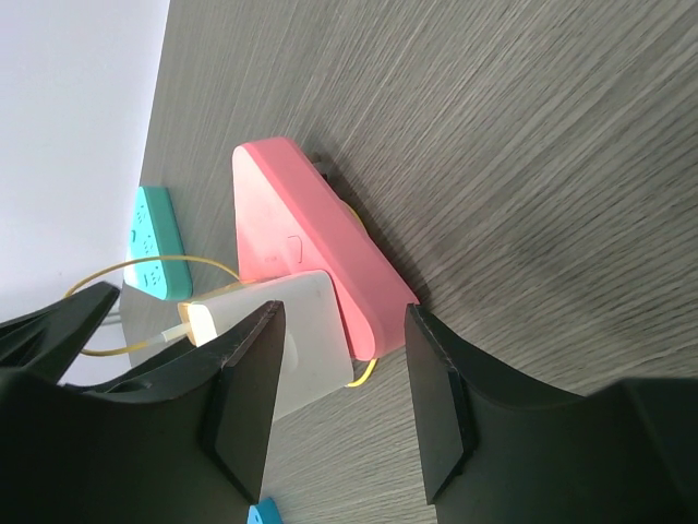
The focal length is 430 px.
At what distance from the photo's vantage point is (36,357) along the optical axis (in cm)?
18.6

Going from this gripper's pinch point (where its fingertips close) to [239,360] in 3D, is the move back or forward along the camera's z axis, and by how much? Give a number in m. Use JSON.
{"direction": "back", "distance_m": 0.058}

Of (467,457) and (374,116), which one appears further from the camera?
(374,116)

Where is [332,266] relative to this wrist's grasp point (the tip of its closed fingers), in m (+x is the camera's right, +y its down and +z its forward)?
(-0.005, -0.016, 0.039)

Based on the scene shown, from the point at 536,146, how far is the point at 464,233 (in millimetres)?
44

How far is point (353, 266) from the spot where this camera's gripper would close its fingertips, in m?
0.044

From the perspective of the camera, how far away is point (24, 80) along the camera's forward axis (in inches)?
18.31

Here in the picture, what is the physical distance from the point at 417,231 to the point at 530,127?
2.69 inches

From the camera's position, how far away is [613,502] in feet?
0.125

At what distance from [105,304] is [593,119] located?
0.714 ft

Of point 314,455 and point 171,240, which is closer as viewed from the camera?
point 314,455

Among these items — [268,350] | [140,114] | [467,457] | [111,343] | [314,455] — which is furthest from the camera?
[111,343]

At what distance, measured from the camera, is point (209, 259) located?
0.432m

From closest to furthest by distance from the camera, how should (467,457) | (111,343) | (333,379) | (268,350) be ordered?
1. (467,457)
2. (268,350)
3. (333,379)
4. (111,343)

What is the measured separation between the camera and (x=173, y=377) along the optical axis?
0.264 feet

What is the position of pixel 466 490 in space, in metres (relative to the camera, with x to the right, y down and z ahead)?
(0.020, 0.039, 0.072)

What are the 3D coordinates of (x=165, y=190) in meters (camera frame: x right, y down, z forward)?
(-0.231, -0.088, 0.529)

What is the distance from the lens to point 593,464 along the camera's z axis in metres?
0.041

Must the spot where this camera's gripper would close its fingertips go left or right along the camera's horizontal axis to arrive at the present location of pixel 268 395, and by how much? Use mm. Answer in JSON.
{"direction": "left", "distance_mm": 21}

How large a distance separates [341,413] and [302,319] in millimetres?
114

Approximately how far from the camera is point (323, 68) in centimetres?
24.3

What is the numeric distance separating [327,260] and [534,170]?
0.091 metres

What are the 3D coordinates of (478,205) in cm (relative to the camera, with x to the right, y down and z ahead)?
(5.1, -2.2, 17.1)

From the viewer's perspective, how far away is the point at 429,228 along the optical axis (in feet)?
0.635

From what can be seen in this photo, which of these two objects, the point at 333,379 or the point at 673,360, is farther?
the point at 333,379

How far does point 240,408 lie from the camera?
0.302 feet

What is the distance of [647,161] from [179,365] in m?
0.137
